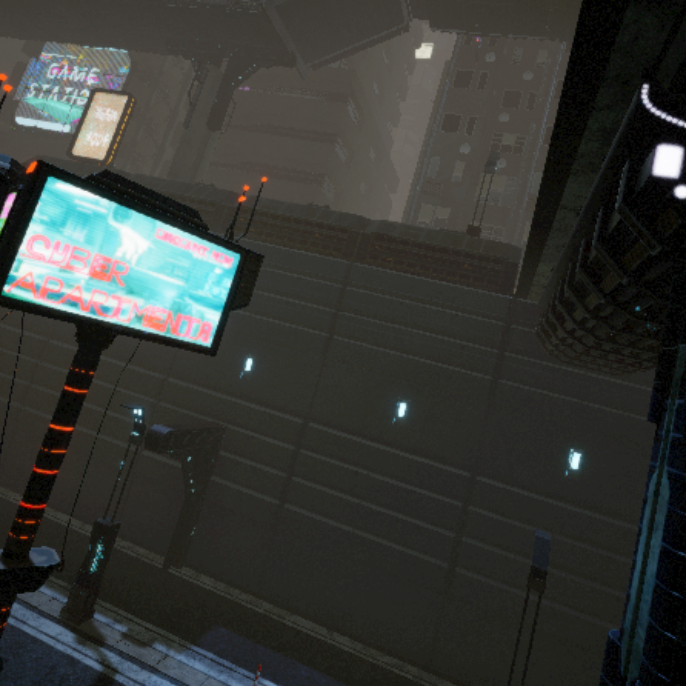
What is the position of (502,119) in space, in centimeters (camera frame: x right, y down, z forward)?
(984, -1384, 2850)

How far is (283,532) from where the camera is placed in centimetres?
1785

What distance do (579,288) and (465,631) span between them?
39.6 ft

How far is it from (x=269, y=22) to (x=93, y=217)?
21.7 metres

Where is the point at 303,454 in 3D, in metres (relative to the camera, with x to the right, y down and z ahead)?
(-1.30, 3.78, 17.75)

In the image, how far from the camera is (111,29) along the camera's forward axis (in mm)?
27967

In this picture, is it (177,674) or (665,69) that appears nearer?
(665,69)

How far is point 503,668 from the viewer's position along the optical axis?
15418 millimetres

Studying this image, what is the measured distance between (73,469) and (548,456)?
1773cm

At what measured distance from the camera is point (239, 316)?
1914 centimetres

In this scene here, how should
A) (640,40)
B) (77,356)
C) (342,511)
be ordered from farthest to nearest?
(342,511) → (77,356) → (640,40)

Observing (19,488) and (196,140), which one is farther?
(196,140)

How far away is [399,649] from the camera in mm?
16338

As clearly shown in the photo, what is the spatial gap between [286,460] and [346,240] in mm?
8331

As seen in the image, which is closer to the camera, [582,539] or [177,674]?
[177,674]

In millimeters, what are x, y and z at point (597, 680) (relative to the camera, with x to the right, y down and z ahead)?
(7339, 9578, 14672)

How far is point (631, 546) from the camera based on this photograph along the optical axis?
14554 mm

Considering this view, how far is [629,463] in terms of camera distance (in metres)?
15.0

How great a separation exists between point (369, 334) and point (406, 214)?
14.7 metres

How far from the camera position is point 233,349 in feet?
63.2

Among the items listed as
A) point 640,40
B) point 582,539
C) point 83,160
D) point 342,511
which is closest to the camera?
point 640,40

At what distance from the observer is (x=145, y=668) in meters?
13.1

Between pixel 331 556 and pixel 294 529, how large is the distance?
1.50m
